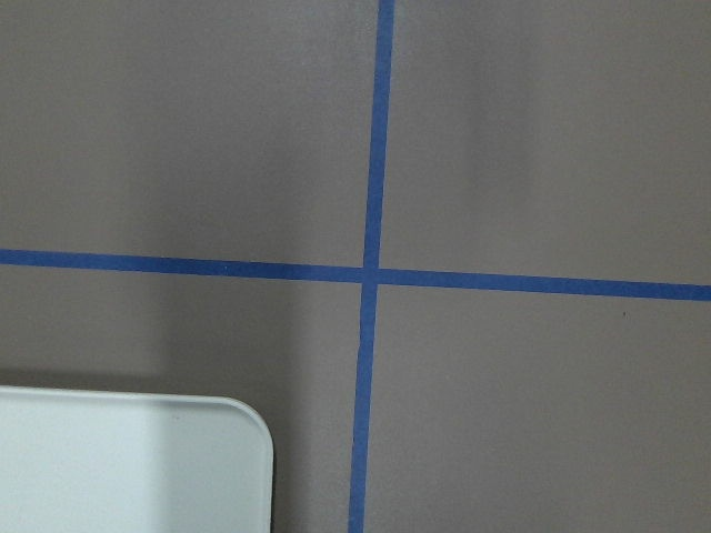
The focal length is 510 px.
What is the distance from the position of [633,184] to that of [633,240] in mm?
36

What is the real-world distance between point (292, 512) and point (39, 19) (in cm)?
36.0

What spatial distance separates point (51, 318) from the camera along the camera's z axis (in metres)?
0.334

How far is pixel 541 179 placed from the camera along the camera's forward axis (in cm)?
32.8

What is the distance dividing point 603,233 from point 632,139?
6.3cm

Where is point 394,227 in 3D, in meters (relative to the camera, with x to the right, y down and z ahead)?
(0.025, -0.024, 0.330)

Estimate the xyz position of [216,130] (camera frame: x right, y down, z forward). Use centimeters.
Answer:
(-9.0, -8.6, 32.9)

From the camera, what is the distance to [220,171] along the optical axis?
1.082ft

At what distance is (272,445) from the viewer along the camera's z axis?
32.7 cm

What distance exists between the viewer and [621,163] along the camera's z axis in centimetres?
32.7

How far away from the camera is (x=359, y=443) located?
336 mm

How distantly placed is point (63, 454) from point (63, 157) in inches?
7.65

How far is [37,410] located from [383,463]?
229mm

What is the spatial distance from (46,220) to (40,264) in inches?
1.15

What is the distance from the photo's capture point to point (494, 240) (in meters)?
0.330

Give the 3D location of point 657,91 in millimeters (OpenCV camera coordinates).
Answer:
(192, -110, 325)

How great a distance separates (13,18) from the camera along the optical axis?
0.327m

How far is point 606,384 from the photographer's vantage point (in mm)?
333
